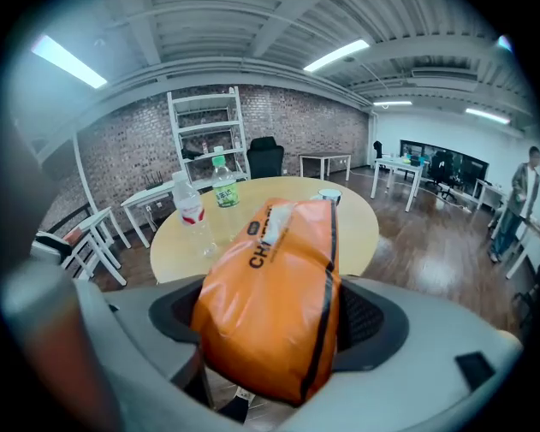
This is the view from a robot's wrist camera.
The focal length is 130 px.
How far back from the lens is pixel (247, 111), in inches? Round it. Maybe 83 inches.
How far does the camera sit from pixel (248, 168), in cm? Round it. Approximately 201 centimetres.
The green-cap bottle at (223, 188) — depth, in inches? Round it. 12 inches.
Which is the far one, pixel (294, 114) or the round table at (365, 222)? Pixel (294, 114) is further away.
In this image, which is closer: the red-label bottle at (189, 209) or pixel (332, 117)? That would be the red-label bottle at (189, 209).
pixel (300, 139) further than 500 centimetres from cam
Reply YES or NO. NO
